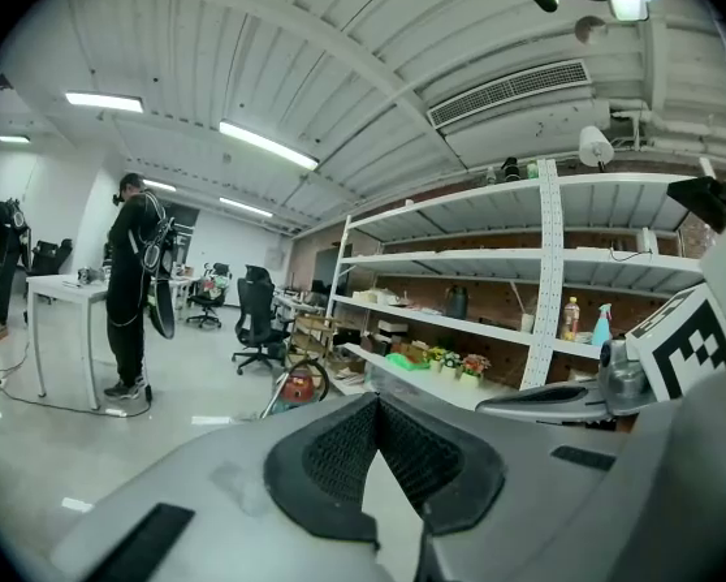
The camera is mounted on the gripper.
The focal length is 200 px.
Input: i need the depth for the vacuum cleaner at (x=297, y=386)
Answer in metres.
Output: Looks like 1.171 m.
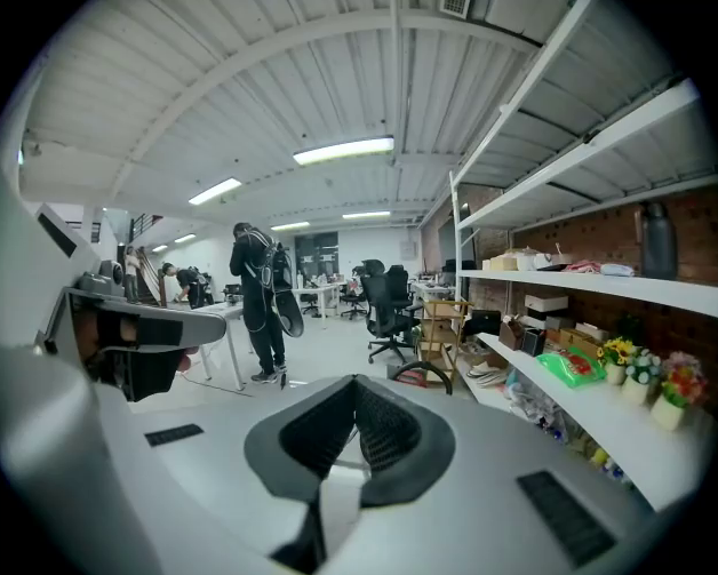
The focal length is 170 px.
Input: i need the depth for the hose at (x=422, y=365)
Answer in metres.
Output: Looks like 0.845 m.
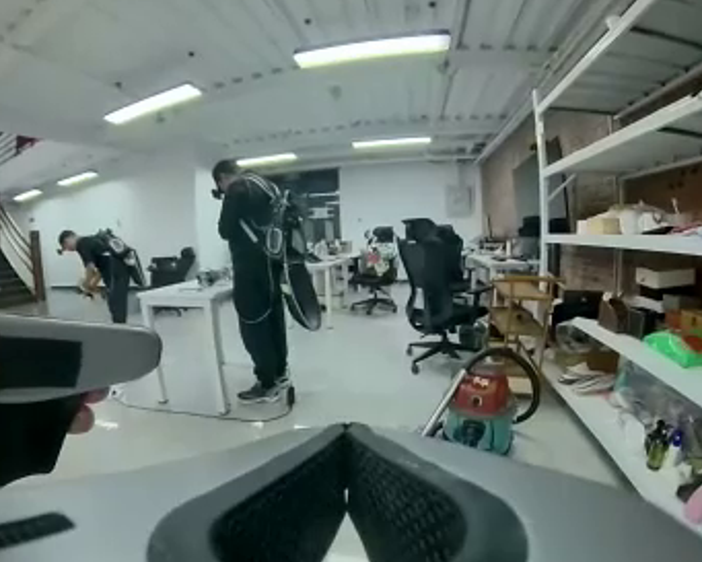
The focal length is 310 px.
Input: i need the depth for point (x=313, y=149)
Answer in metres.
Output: Looks like 4.944 m.
